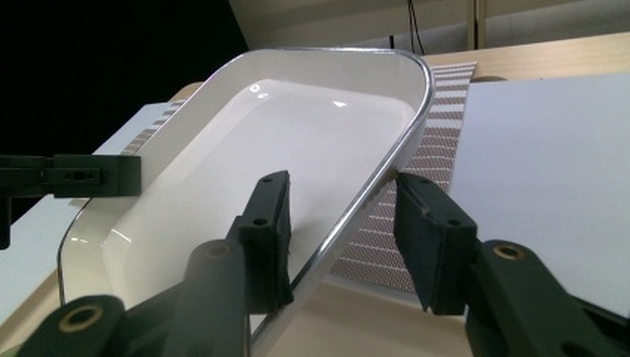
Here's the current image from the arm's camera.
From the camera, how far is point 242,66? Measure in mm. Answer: 226 millimeters
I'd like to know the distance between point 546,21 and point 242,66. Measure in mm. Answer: 1837 millimeters
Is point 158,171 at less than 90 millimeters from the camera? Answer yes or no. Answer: No
